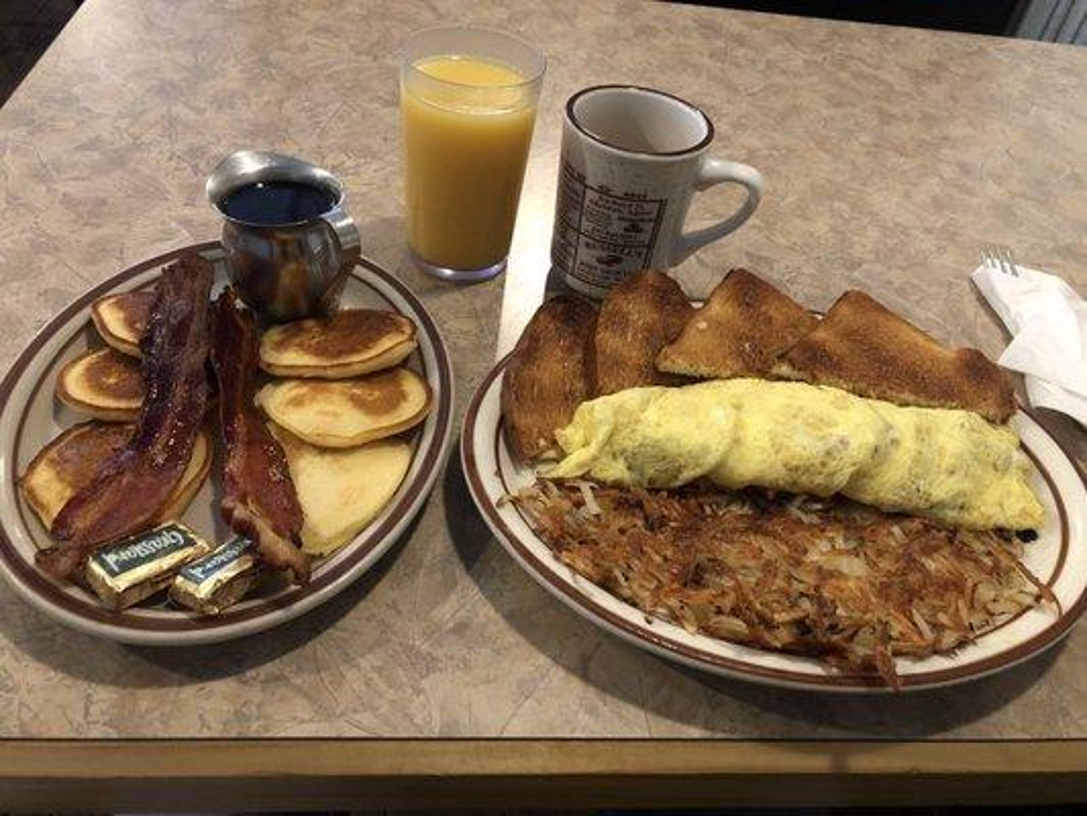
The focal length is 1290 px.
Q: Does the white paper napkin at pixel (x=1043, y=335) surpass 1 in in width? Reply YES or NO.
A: YES
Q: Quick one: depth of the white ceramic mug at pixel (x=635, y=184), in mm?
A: 598 mm
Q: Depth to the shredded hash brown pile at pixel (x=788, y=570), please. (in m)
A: 0.508 m
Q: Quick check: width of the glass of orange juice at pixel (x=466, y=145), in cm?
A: 6.0 cm
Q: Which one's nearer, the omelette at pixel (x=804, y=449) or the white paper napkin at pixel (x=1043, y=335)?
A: the omelette
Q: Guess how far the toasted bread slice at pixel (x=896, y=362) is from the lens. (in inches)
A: 22.8 in
